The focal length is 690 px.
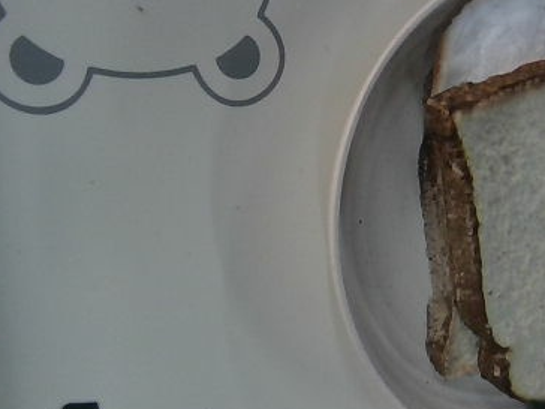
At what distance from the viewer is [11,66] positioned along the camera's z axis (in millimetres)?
215

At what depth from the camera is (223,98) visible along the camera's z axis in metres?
0.241

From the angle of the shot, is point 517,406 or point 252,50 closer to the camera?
point 252,50

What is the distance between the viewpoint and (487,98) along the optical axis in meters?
0.229

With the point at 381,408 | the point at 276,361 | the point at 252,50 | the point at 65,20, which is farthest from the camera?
the point at 381,408

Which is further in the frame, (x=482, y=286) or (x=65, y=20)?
(x=482, y=286)

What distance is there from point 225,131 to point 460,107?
8.0cm

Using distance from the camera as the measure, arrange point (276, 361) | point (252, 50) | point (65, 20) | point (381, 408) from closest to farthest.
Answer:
point (65, 20) → point (252, 50) → point (276, 361) → point (381, 408)

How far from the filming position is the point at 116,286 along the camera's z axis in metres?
0.236

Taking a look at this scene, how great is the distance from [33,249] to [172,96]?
68mm

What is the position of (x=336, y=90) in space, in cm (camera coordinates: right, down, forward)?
(2.4, -4.2, 25.6)

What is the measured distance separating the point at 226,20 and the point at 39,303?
11.4 cm

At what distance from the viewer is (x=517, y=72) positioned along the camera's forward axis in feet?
0.779

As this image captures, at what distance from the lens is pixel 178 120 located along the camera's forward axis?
0.777ft

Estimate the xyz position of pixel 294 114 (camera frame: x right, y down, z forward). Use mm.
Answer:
(8, -33, 252)

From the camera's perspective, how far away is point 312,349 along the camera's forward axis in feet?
0.879

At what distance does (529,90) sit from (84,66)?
5.82 inches

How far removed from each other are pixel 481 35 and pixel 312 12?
0.207 ft

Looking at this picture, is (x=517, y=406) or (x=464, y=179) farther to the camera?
(x=517, y=406)

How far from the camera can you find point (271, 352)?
26.2cm

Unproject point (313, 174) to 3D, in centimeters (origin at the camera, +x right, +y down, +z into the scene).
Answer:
(1.5, -1.1, 25.7)

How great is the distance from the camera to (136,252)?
0.237 meters

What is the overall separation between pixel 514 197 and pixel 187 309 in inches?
4.73
